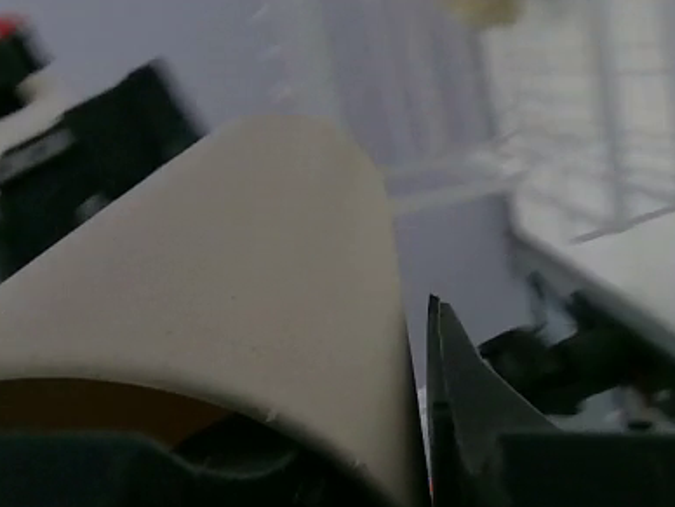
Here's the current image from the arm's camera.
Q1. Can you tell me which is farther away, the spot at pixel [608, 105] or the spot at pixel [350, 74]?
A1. spot at pixel [350, 74]

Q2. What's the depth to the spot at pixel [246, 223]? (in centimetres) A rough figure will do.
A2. 12

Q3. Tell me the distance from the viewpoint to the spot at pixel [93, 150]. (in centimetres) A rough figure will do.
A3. 38

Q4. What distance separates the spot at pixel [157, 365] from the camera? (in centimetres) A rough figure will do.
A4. 8

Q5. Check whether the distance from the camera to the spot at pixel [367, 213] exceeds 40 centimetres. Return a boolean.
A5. False

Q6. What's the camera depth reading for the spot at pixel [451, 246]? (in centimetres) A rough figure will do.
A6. 94

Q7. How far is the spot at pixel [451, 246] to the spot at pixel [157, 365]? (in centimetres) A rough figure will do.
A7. 88

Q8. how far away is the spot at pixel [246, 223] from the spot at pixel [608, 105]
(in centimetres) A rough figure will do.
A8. 53

